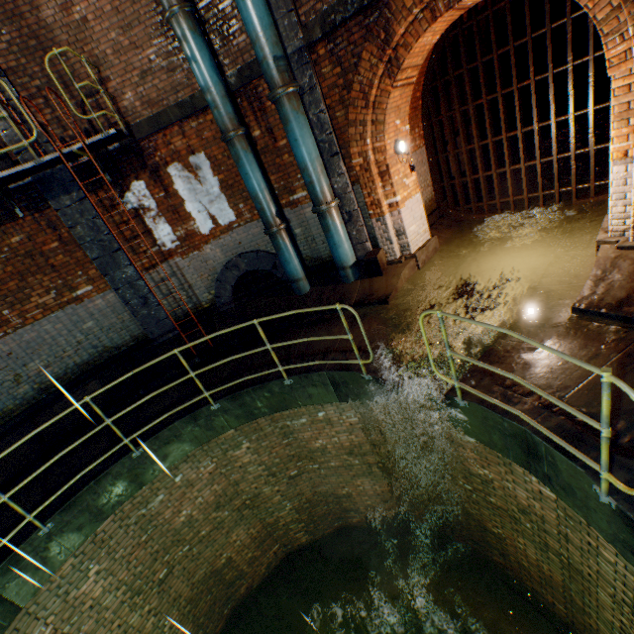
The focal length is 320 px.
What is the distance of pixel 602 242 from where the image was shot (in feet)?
15.5

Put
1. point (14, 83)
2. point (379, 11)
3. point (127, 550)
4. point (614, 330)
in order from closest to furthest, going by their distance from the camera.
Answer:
1. point (614, 330)
2. point (379, 11)
3. point (127, 550)
4. point (14, 83)

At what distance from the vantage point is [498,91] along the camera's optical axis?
22.2 feet

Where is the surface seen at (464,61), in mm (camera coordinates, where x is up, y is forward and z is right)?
(5517, 6855, 3181)

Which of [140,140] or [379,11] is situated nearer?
[379,11]

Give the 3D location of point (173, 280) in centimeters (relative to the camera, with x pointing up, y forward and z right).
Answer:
(92, 805, -364)

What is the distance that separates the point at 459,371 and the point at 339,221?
3951 mm

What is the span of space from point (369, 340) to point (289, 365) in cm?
152

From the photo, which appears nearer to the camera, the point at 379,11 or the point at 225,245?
the point at 379,11

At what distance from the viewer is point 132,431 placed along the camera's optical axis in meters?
5.88

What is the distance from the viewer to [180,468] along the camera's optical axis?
20.1 feet

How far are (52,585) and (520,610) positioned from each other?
8.66m

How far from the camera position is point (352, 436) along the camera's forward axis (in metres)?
6.34

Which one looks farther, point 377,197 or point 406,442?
point 377,197

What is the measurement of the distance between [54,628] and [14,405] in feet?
14.2

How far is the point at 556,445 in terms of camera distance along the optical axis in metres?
2.88

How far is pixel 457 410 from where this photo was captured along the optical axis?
393cm

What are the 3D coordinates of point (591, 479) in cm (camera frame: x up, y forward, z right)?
(-132, 257, 223)

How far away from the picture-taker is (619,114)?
3959 millimetres

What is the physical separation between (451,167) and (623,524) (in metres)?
9.36

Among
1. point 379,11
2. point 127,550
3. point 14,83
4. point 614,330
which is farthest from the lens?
point 14,83

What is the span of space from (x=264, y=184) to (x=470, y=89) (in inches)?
200

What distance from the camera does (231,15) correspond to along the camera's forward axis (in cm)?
582
